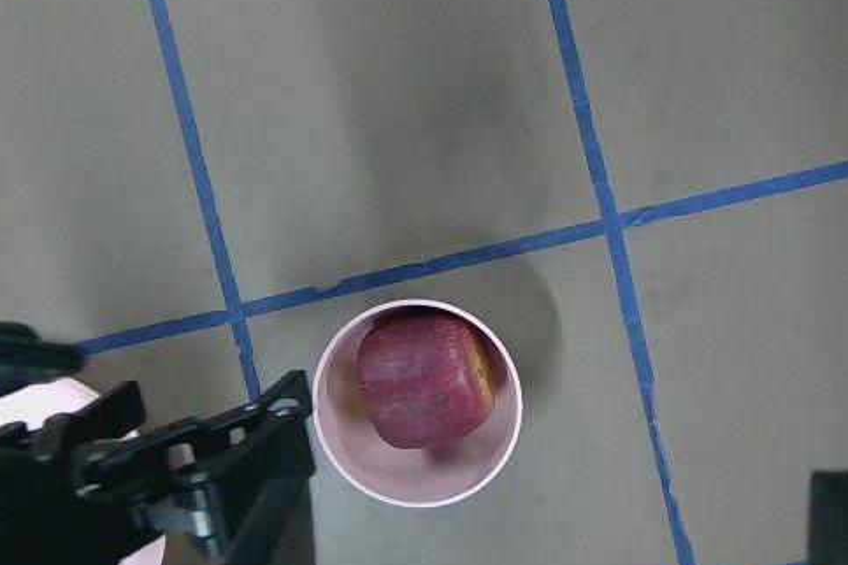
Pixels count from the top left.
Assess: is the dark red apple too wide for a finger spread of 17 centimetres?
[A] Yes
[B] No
B
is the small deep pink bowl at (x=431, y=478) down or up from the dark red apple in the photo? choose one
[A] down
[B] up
A
